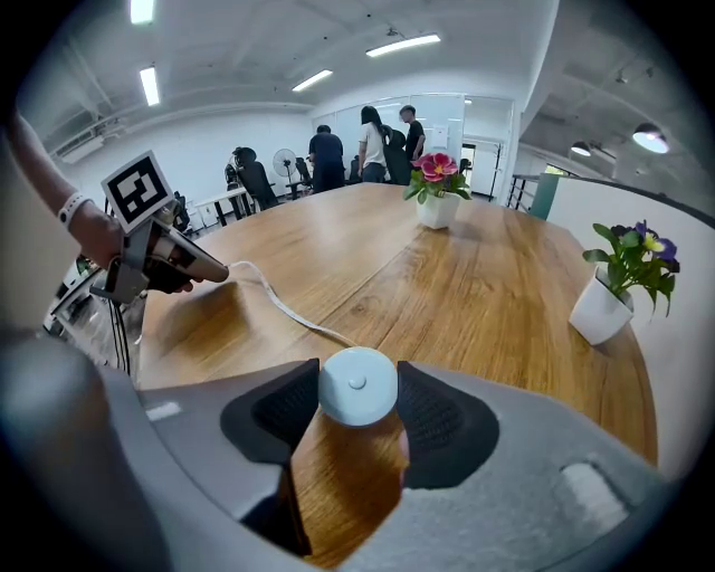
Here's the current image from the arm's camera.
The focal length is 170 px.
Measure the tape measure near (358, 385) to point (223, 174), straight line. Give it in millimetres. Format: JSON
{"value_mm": 5303}
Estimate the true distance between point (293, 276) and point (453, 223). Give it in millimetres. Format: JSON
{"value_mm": 354}
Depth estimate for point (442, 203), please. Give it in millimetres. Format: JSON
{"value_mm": 279}
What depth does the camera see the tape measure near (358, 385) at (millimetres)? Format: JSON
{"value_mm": 88}
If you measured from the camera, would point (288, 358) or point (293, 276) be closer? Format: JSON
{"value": "point (288, 358)"}
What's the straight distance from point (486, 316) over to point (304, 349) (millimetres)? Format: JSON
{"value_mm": 183}
